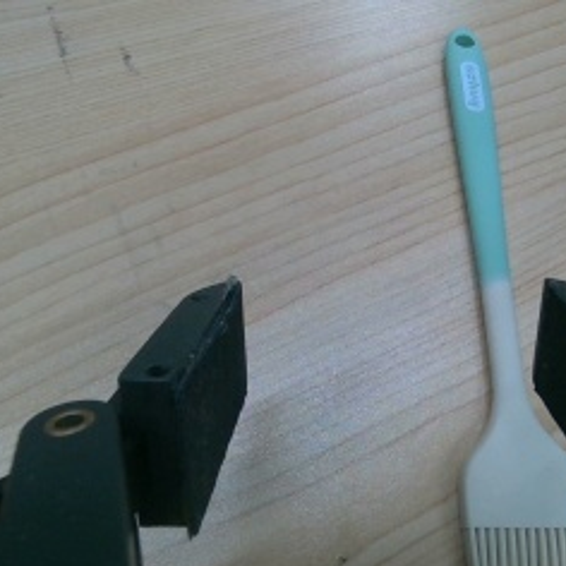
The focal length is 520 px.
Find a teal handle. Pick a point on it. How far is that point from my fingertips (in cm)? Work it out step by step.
Where the fingertips would meet: pixel (386, 317), depth ≈ 11.2 cm
Teal handle: pixel (466, 75), depth ≈ 18.4 cm
Ahead = object depth - fingertip depth = 18.4 - 11.2 = 7.2 cm
Right of the fingertips ≈ 3.6 cm
Down from the fingertips ≈ -8.2 cm
Distance = √(ahead² + right² + down²) = √(7.2² + 3.6² + (-8.2)²) = 11.5 cm
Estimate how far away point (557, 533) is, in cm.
12.2
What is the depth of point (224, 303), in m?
0.093
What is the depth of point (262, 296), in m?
0.151
